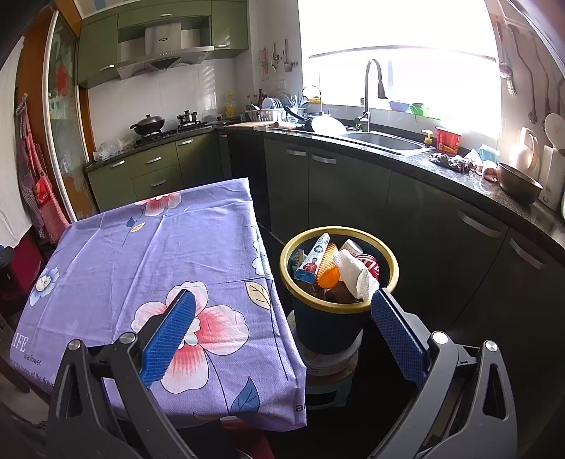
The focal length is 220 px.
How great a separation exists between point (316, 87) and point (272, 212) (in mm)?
958

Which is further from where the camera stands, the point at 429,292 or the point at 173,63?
the point at 173,63

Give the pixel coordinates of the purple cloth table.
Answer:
[141, 254]

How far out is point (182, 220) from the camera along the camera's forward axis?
47.1 cm

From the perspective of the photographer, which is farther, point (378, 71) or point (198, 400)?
point (378, 71)

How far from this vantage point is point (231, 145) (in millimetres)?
1585

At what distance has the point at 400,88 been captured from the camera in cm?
91.3

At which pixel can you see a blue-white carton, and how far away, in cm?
(314, 258), 41.9 cm

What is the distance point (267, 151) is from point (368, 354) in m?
1.167

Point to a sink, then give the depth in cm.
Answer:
(385,139), 92.9 cm

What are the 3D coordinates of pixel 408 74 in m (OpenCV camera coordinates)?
(0.714, -0.892, 0.821)

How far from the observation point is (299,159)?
3.158ft

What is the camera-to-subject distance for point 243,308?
0.269m

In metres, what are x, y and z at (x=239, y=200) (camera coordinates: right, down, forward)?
(-0.102, -0.080, 0.525)

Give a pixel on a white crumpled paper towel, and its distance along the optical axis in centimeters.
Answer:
(355, 273), 31.4 centimeters

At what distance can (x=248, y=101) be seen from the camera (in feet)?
6.434

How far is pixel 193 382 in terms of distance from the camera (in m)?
0.181

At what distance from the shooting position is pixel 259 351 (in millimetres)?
218

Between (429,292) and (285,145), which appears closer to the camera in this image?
(429,292)

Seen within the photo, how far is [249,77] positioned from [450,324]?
2451mm

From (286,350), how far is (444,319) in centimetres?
67.6

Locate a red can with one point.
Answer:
(369, 263)
